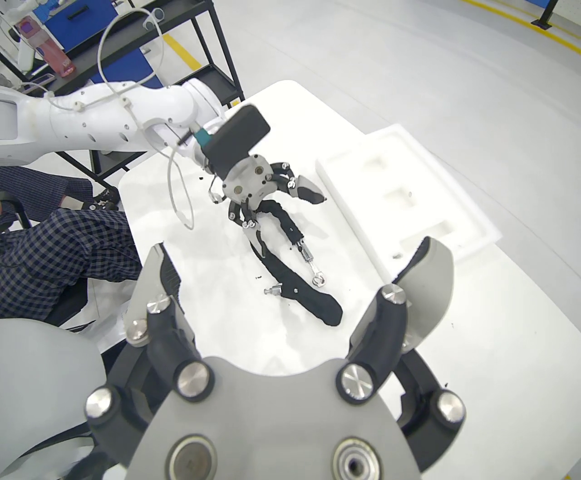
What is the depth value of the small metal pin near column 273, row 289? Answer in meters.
Approximately 0.40 meters
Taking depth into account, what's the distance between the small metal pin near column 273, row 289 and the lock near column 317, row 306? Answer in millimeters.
Approximately 86 millimeters
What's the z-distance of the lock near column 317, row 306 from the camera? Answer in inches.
Approximately 14 inches
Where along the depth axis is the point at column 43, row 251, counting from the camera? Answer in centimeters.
Approximately 54 centimeters
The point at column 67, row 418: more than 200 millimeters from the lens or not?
Yes
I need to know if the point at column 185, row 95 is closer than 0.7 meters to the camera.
Yes
